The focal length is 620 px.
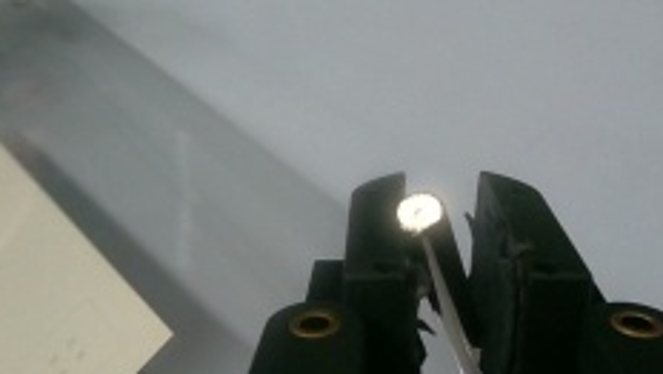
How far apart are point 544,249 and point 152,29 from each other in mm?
315

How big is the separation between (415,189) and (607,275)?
73 mm

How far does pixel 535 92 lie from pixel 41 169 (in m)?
0.217

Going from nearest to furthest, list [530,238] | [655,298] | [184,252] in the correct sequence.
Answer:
1. [530,238]
2. [655,298]
3. [184,252]

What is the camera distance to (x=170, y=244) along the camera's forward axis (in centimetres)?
23.7

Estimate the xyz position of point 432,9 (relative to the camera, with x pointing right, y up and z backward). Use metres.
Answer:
(0.050, 0.086, -0.302)

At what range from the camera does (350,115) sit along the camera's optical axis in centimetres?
26.3

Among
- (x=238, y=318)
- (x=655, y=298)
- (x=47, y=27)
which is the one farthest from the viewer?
(x=47, y=27)

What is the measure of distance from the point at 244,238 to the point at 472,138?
94 millimetres

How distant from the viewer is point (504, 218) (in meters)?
0.086

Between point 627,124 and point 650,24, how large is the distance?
63 mm

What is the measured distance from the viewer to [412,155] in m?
0.238

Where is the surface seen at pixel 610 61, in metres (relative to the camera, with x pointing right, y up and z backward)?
(0.115, 0.052, -0.248)

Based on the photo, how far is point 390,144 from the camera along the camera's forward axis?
246 millimetres

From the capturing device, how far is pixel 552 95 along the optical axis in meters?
0.242

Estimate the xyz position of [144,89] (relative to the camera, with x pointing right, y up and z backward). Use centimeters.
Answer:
(-9.0, 4.7, -31.2)

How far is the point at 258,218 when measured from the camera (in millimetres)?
236

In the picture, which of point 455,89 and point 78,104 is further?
point 78,104

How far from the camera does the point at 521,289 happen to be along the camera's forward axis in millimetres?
73

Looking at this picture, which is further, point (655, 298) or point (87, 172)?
point (87, 172)

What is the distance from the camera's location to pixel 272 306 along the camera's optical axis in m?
0.207

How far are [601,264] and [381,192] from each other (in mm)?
120
